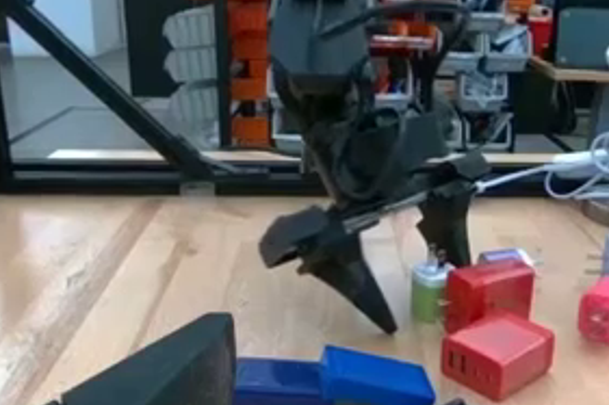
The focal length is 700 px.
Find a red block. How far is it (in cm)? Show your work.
Location: (499, 354)
Edge pixels: (457, 332), (540, 374)
Size in pixels = sqrt((540 - 457)^2 + (374 - 332)^2) = 93 px
Physical size ≈ 5.7 cm
Distance = focal length * physical size / size in pixels = 700 * 5.7 / 93 = 42.9 cm
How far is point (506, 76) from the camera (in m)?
2.412
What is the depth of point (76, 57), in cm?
70.3
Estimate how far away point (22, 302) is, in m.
0.515
